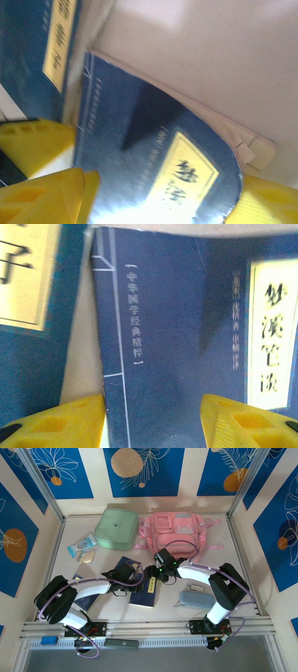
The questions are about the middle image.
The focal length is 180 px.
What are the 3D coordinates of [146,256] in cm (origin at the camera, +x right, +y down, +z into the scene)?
(-0.1, -3.8, 8.7)

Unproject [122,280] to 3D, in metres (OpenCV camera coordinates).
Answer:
(-0.012, -0.026, 0.085)

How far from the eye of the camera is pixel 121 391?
0.089 metres

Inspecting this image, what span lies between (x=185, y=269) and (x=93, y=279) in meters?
0.046

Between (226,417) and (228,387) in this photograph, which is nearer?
(226,417)

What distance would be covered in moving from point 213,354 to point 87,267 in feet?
0.264

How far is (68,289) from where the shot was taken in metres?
0.079

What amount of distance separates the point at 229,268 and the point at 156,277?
0.044 meters

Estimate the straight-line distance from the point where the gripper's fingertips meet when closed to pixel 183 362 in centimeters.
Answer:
2.7

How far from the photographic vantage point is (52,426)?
2.82 inches

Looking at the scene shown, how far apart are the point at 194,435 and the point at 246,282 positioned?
9.4 centimetres

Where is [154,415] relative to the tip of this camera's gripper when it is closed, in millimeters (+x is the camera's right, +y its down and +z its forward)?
(1, 7, 2)

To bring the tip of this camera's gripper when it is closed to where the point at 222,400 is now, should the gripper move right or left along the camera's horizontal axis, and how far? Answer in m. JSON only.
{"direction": "right", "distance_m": 0.031}

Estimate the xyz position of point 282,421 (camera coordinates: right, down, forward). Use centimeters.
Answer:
(4.7, 3.0, 6.4)

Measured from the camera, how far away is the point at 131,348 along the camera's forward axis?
0.297 feet

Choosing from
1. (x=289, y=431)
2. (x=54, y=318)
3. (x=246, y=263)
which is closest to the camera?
(x=289, y=431)

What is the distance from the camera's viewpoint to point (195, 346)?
4.00 inches

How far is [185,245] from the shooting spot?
3.59 inches

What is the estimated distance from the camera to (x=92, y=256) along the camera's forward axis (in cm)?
8.1

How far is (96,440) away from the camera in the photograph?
0.082 metres

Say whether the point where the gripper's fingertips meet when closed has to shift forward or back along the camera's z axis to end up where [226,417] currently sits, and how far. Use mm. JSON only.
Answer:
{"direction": "back", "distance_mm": 27}

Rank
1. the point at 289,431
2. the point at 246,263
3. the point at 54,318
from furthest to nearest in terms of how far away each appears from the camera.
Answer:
the point at 246,263 → the point at 54,318 → the point at 289,431

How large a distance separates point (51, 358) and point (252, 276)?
0.379ft

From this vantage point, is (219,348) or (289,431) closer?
(289,431)

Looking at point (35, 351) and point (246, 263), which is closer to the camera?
point (35, 351)

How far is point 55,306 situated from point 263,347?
11.7 centimetres

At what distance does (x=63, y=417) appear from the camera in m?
0.071
